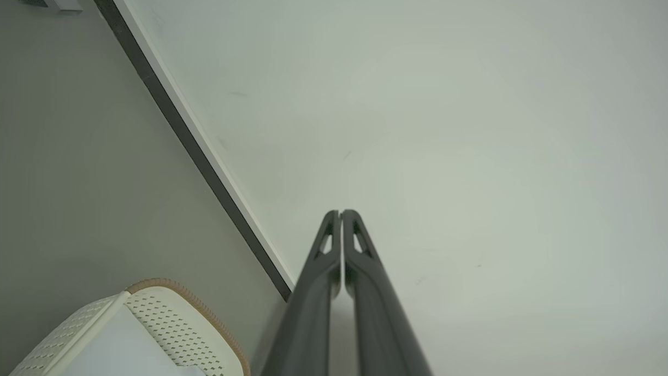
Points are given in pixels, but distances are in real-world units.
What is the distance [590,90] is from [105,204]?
90.2 cm

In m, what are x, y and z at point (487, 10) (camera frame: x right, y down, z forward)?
(0.261, -0.302, 0.449)

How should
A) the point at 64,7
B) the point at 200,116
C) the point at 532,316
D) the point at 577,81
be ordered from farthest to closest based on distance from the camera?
the point at 532,316, the point at 200,116, the point at 577,81, the point at 64,7

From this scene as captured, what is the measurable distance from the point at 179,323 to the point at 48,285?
187 mm

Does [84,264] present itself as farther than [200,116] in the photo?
No

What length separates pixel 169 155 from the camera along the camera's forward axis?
61.1 centimetres

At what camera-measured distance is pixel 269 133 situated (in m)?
0.61

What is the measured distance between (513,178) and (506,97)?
0.597 feet

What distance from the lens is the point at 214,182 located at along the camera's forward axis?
696 millimetres

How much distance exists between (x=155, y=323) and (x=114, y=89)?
45.9 cm

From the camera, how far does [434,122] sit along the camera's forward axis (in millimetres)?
548

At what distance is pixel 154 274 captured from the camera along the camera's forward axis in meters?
0.50

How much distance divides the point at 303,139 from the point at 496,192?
452 millimetres

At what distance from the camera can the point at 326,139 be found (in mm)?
602

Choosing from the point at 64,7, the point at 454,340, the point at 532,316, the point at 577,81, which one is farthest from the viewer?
the point at 454,340

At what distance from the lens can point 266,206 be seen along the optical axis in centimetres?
71.6

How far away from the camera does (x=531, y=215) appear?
23.98 inches

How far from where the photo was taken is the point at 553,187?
0.57m

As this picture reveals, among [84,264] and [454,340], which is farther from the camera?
[454,340]

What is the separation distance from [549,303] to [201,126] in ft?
3.43

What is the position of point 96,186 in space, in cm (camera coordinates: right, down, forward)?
(-41.3, -0.3, 45.2)

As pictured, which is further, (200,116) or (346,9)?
(200,116)

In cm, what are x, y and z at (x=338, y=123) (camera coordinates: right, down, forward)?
(1.0, -13.9, 58.1)
